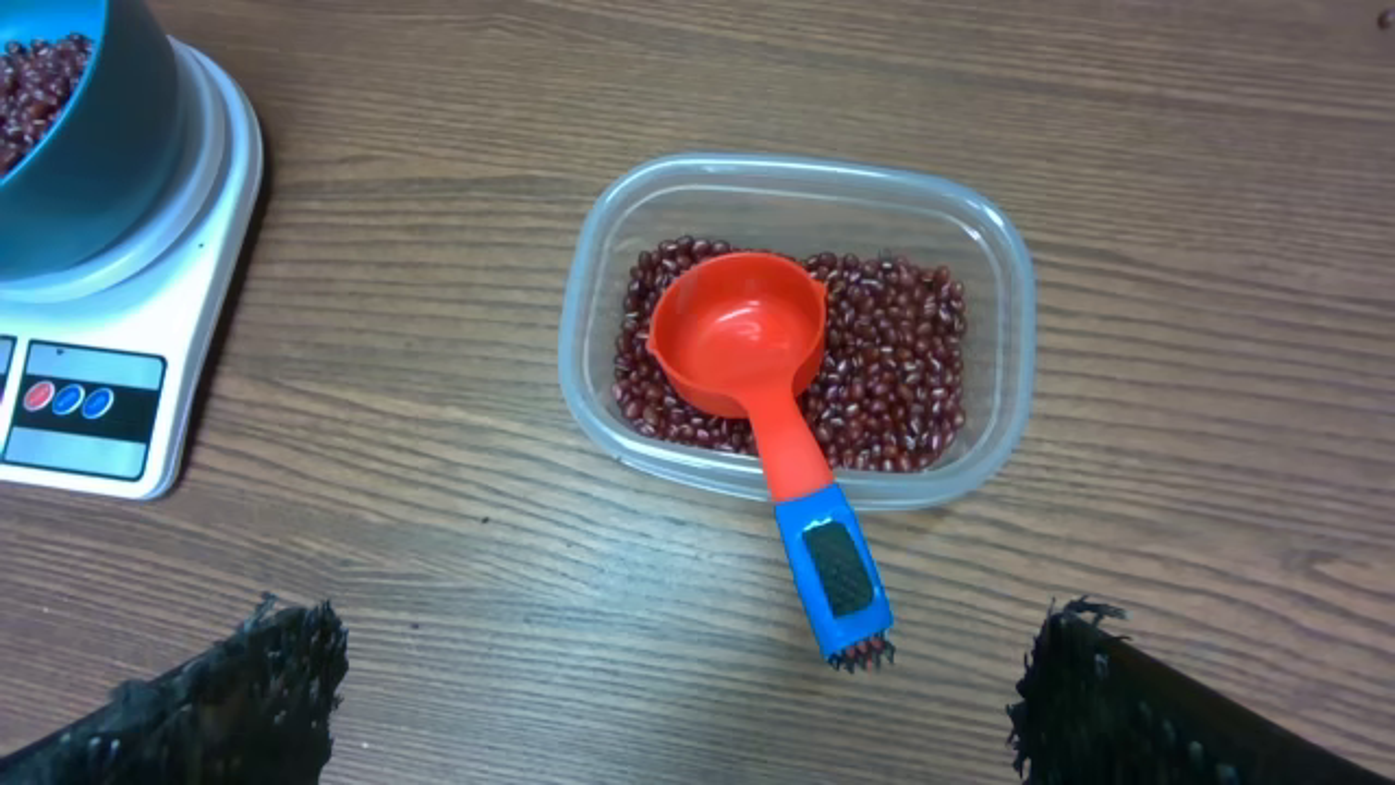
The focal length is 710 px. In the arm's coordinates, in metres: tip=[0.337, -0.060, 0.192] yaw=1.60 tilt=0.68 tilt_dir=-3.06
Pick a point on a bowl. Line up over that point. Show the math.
Bowl: at (792, 206)
Spot straight below the gripper: (713, 596)
Error right in the image ≈ 0.030 m
Error up in the image ≈ 0.144 m
Image right, in the arm's axes = (cos(yaw), sin(yaw)) = (cos(1.60), sin(1.60)) = (-0.029, 1.000)
Image up, in the arm's axes = (-sin(yaw), cos(yaw)) = (-1.000, -0.029)
Move = error right × image right + error up × image up = 0.030 × (-0.029, 1.000) + 0.144 × (-1.000, -0.029) = (-0.145, 0.026) m
Target = tip + move = (0.337, -0.060) + (-0.145, 0.026) = (0.192, -0.034) m
Length of the move = √((-0.145)² + 0.026²) = 0.147 m
Lined up already (within 0.02 m)? 0.147 ≥ 0.02, so no
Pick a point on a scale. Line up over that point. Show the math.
Scale: at (110, 323)
Spot straight below the gripper: (713, 596)
Error right in the image ≈ -0.270 m
Error up in the image ≈ 0.115 m
Image right, in the arm's axes = (cos(yaw), sin(yaw)) = (cos(1.60), sin(1.60)) = (-0.029, 1.000)
Image up, in the arm's axes = (-sin(yaw), cos(yaw)) = (-1.000, -0.029)
Move = error right × image right + error up × image up = -0.270 × (-0.029, 1.000) + 0.115 × (-1.000, -0.029) = (-0.107, -0.273) m
Target = tip + move = (0.337, -0.060) + (-0.107, -0.273) = (0.230, -0.333) m
Length of the move = √((-0.107)² + (-0.273)²) = 0.293 m
Lined up already (within 0.02 m)? 0.293 ≥ 0.02, so no
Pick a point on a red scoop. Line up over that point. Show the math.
Red scoop: at (737, 315)
Spot straight below the gripper: (713, 596)
Error right in the image ≈ 0.010 m
Error up in the image ≈ 0.110 m
Image right, in the arm's axes = (cos(yaw), sin(yaw)) = (cos(1.60), sin(1.60)) = (-0.029, 1.000)
Image up, in the arm's axes = (-sin(yaw), cos(yaw)) = (-1.000, -0.029)
Move = error right × image right + error up × image up = 0.010 × (-0.029, 1.000) + 0.110 × (-1.000, -0.029) = (-0.110, 0.007) m
Target = tip + move = (0.337, -0.060) + (-0.110, 0.007) = (0.227, -0.053) m
Length of the move = √((-0.110)² + 0.007²) = 0.110 m
Lined up already (within 0.02 m)? 0.110 ≥ 0.02, so no
